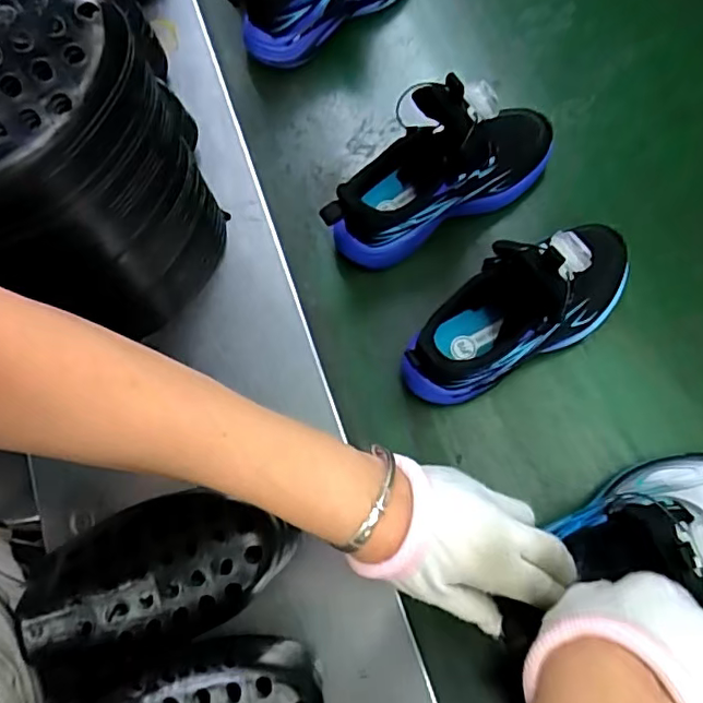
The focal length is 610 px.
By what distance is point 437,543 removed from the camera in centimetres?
31.7

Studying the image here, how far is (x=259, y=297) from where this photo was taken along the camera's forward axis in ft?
1.642

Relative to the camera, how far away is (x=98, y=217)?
1.193ft

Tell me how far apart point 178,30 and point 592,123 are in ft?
1.318

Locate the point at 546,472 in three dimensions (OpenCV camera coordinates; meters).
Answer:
(0.152, 0.094, 0.475)

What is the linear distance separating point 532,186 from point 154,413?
1.311 feet

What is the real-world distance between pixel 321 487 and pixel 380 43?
46.6cm

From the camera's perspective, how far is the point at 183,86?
1.889 feet

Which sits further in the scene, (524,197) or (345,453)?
(524,197)

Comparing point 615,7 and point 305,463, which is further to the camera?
point 615,7

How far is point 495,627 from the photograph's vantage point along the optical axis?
36.0 cm

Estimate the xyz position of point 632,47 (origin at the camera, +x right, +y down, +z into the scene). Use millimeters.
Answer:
(266, -288, 574)

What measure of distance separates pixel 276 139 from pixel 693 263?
0.385 metres

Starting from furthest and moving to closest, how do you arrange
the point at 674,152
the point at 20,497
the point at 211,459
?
the point at 20,497 > the point at 674,152 > the point at 211,459

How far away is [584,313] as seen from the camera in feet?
1.519

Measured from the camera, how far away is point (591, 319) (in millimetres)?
469

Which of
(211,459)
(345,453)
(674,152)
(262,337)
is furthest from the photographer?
(674,152)

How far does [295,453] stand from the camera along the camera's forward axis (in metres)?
0.303

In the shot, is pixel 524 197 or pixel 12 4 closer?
pixel 12 4

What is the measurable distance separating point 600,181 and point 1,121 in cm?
45.8

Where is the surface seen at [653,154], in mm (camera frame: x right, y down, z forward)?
(271, -177, 543)

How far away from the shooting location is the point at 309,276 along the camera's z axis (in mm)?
524

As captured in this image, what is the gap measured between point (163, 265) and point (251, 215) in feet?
0.339
